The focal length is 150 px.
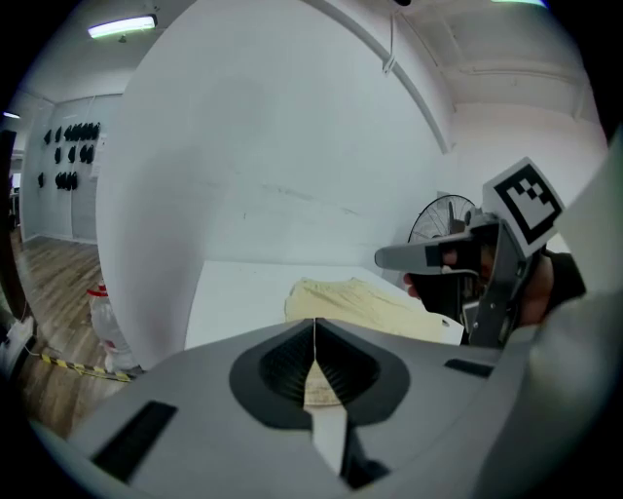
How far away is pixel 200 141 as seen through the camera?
12.91 inches

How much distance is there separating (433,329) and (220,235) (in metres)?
0.766

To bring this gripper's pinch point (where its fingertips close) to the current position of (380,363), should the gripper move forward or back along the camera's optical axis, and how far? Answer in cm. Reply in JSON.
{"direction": "back", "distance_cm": 5.8}

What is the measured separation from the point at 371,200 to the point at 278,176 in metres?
0.526

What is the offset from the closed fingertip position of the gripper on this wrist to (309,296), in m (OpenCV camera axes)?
(-0.016, 0.090, 0.326)

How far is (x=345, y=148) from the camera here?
58.6cm

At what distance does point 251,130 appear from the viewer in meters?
0.392

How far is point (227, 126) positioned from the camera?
351 millimetres

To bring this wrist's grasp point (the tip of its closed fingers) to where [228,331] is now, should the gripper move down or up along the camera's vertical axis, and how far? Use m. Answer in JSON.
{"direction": "down", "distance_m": 0.104}

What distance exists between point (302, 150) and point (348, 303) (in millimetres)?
579

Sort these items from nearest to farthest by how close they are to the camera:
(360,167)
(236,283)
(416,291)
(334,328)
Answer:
(334,328) → (416,291) → (236,283) → (360,167)

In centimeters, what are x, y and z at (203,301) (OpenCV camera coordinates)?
(-24.8, 12.0, 28.4)

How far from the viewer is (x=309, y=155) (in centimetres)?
52.1

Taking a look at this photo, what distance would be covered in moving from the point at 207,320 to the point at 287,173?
51.3 centimetres

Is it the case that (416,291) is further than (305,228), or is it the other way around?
(305,228)

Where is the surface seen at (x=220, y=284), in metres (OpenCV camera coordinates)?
(-0.254, 0.096, 0.367)

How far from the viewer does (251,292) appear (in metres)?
0.378

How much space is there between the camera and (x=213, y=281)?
36.6 cm

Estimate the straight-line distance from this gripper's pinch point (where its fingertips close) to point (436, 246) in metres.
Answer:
0.121

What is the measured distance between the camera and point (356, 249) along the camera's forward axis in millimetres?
815

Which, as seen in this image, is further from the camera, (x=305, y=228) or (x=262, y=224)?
(x=305, y=228)

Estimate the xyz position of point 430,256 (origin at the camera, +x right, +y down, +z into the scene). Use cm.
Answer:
(11.1, 0.7, 11.5)

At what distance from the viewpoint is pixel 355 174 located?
661 millimetres

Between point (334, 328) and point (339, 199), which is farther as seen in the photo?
point (339, 199)

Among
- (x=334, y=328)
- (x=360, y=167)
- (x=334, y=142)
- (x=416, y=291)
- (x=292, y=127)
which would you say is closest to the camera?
(x=334, y=328)

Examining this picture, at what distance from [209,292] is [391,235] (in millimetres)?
1076

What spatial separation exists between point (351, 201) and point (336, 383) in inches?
28.52
